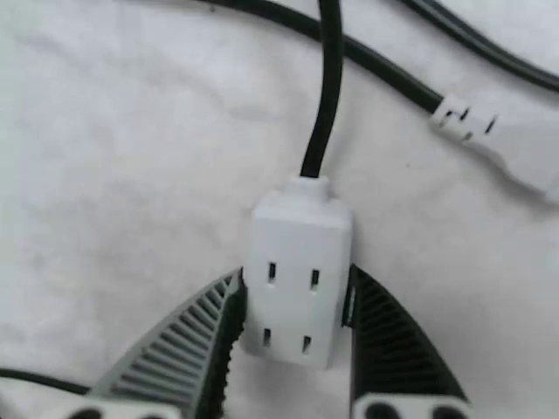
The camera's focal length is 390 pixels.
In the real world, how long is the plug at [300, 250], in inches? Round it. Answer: 2 inches.
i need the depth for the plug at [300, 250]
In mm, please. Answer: 106 millimeters.
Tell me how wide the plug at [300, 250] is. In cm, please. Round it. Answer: 3 centimeters.
